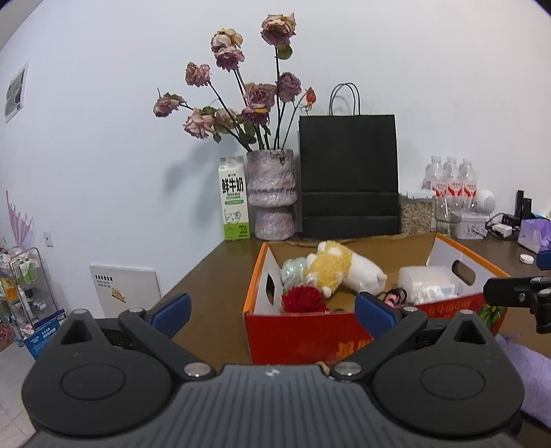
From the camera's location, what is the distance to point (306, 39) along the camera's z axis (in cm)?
63.3

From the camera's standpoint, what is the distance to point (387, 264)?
0.443m

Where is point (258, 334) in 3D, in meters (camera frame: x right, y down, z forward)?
(-0.014, 0.099, 0.232)

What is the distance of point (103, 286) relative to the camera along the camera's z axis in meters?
1.019

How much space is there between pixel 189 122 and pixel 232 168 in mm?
191

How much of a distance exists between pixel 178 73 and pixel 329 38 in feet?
1.689

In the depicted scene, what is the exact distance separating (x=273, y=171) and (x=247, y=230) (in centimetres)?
18.7

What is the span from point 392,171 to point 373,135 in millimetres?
103

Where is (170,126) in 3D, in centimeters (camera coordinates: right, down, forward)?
(-35.1, -35.7, 78.4)

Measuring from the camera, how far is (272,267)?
41.1cm

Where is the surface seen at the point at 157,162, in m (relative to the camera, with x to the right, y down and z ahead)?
(-0.409, -0.242, 0.823)

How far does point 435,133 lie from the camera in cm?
64.2

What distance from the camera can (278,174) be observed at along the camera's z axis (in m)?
0.648

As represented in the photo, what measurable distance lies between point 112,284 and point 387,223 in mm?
1136

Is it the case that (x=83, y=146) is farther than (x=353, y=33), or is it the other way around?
(x=83, y=146)

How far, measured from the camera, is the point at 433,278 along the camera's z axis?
32.0 cm

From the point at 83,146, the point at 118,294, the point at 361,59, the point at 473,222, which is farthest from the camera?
the point at 118,294

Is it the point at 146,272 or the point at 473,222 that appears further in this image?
the point at 146,272

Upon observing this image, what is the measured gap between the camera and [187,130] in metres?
0.544

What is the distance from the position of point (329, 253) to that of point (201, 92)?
68.4cm

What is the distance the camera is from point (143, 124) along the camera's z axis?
79.6 centimetres

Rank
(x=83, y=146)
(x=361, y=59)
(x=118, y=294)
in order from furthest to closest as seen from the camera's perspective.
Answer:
(x=118, y=294)
(x=83, y=146)
(x=361, y=59)
